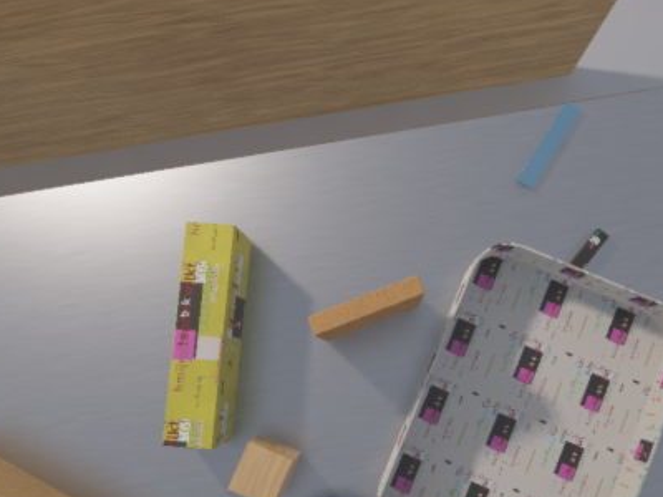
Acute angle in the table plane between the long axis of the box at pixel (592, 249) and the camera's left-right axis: 50 degrees
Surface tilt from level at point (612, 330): 0 degrees
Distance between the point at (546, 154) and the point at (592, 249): 119 millimetres
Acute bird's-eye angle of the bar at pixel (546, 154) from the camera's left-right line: 57 degrees
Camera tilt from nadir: 11 degrees
